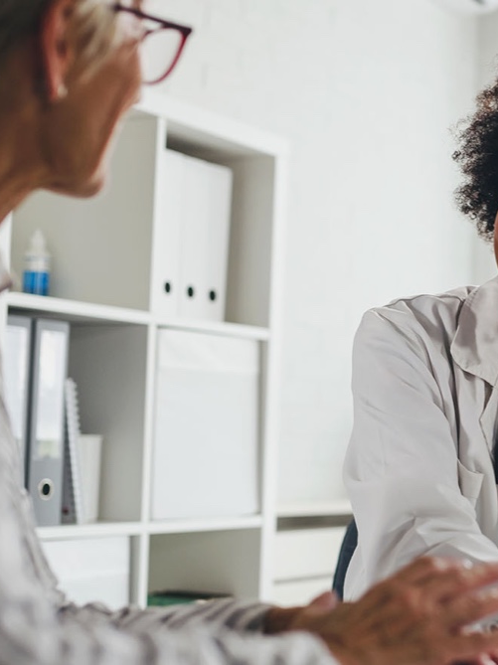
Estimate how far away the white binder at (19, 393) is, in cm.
219.7
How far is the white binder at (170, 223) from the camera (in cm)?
259.4
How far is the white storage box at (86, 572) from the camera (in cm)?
235.9
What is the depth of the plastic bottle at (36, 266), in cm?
241.2
